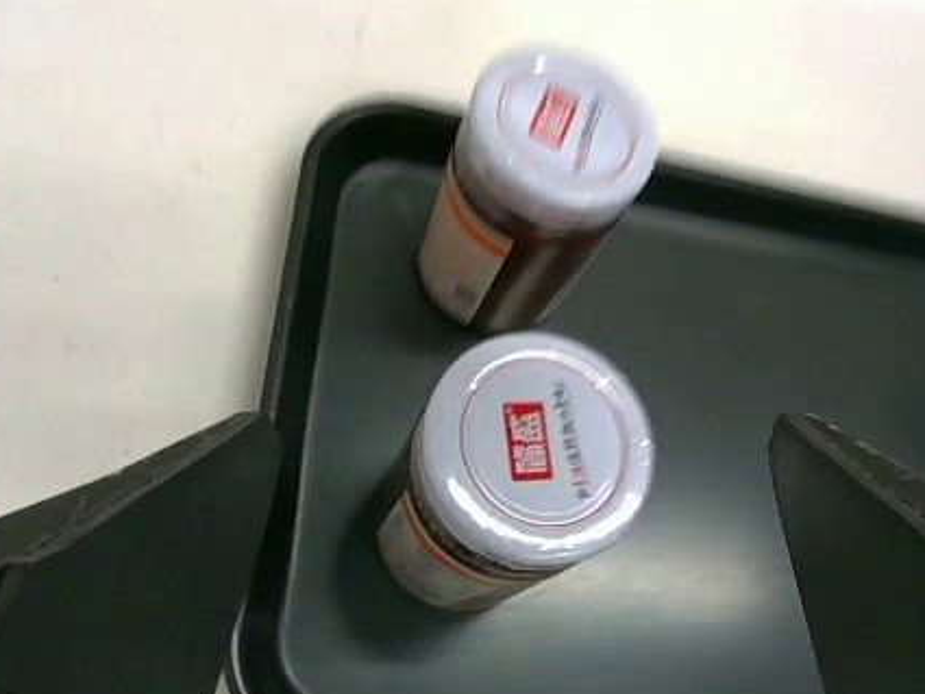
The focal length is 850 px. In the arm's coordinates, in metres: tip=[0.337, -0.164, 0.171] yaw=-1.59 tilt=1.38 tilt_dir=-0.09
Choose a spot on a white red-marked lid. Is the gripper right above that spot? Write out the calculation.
White red-marked lid: pixel (536, 451)
Where the gripper would land: (370, 599)
Offset right in the image ≈ 0.024 m
Offset up in the image ≈ 0.020 m
Image right, in the arm's axes = (cos(yaw), sin(yaw)) = (cos(-1.59), sin(-1.59)) = (-0.019, -1.000)
Image up, in the arm's axes = (-sin(yaw), cos(yaw)) = (1.000, -0.019)
Move = offset right * image right + offset up * image up = 0.024 * (-0.019, -1.000) + 0.020 * (1.000, -0.019) = (0.020, -0.024) m
New position = tip + move = (0.337, -0.164) + (0.020, -0.024) = (0.357, -0.188) m
Length of the move = sqrt(0.020^2 + (-0.024)^2) = 0.031 m
Lined up (within 0.02 m)? 0.031 >= 0.02, so no
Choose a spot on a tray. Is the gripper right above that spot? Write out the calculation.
Tray: pixel (745, 303)
Where the gripper would land: (370, 599)
Offset right in the image ≈ 0.153 m
Offset up in the image ≈ 0.138 m
Image right, in the arm's axes = (cos(yaw), sin(yaw)) = (cos(-1.59), sin(-1.59)) = (-0.019, -1.000)
Image up, in the arm's axes = (-sin(yaw), cos(yaw)) = (1.000, -0.019)
Move = offset right * image right + offset up * image up = 0.153 * (-0.019, -1.000) + 0.138 * (1.000, -0.019) = (0.135, -0.156) m
New position = tip + move = (0.337, -0.164) + (0.135, -0.156) = (0.472, -0.320) m
Length of the move = sqrt(0.135^2 + (-0.156)^2) = 0.206 m
Lined up (within 0.02 m)? 0.206 >= 0.02, so no
